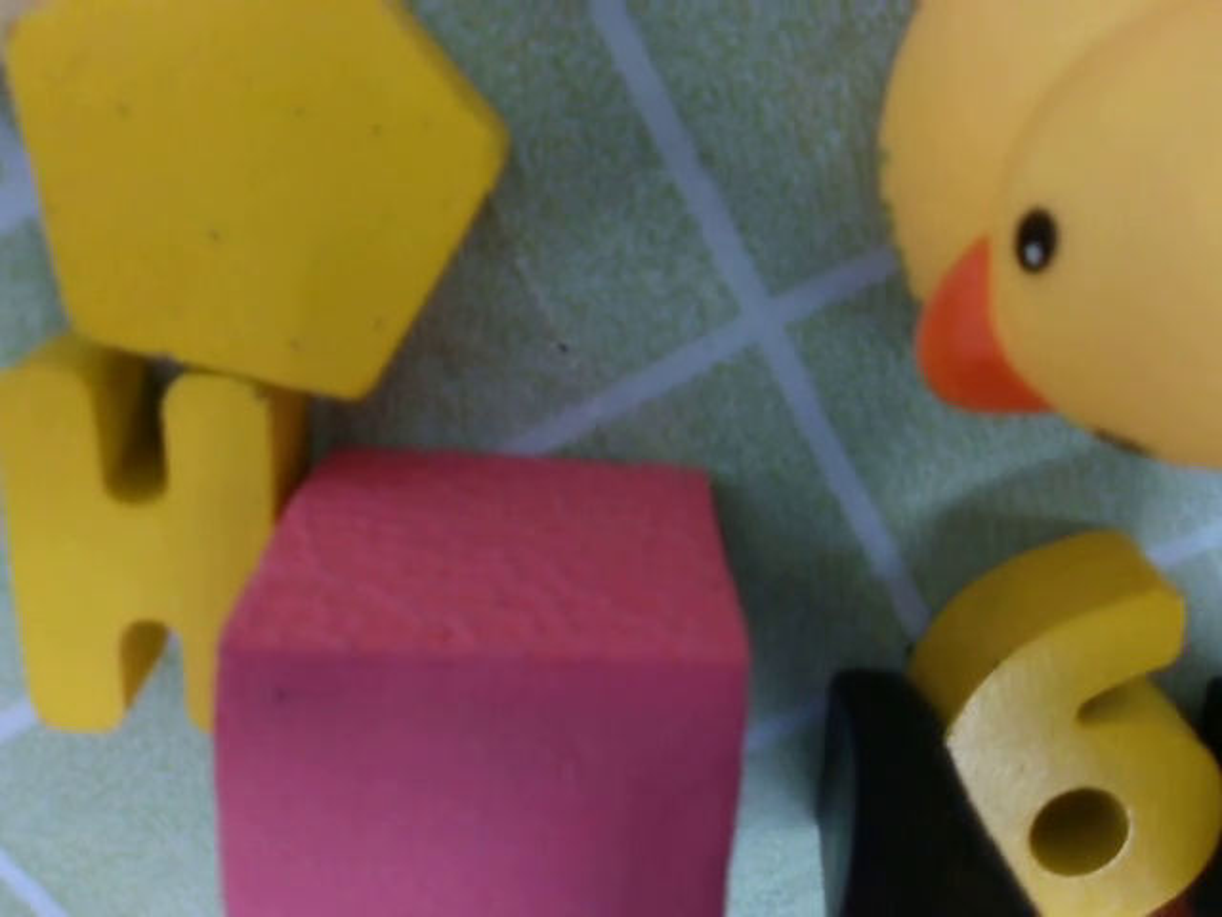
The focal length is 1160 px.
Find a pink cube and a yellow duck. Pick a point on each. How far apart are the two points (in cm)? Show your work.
Pink cube: pixel (480, 688), depth ≈ 7.1 cm
Yellow duck: pixel (1091, 209), depth ≈ 6.2 cm
Difference across the image ≈ 4.3 cm
Depth difference = 7.1 - 6.2 = 0.9 cm
Distance = √(difference across the image² + depth difference²) = √(4.3² + 0.9²) = 4.4 cm
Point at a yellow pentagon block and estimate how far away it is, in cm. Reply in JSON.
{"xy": [249, 182], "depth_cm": 8.2}
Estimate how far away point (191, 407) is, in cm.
8.8
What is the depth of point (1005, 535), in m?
0.11
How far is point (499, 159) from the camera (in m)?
0.08
